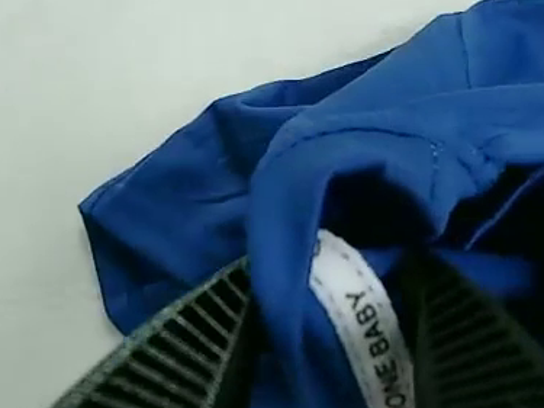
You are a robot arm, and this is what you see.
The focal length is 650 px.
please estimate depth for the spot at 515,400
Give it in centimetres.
approx. 8.8 cm

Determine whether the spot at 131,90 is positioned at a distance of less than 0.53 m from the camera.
yes

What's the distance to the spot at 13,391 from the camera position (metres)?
approx. 0.300 m

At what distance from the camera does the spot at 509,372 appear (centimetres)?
approx. 9.3 cm

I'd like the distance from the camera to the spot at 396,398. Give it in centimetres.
approx. 12.7 cm

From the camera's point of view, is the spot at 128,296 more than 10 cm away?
yes

